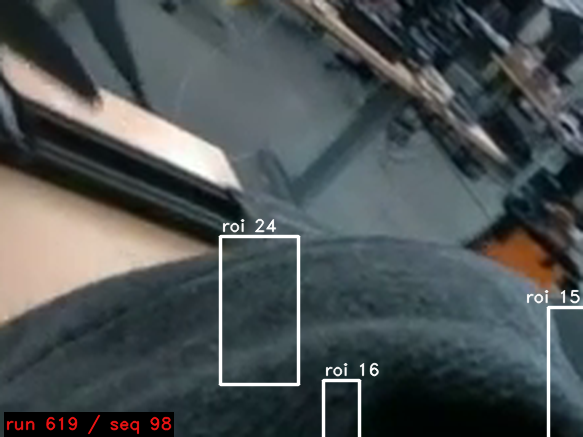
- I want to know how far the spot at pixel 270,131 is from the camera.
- 389.0 cm
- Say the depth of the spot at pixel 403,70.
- 287.4 cm
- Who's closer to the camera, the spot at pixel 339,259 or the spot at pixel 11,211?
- The spot at pixel 339,259
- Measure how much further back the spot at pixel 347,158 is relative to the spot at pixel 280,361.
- 330.1 cm
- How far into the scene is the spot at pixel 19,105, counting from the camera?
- 67.2 cm
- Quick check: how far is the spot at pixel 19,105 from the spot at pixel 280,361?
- 63.8 cm
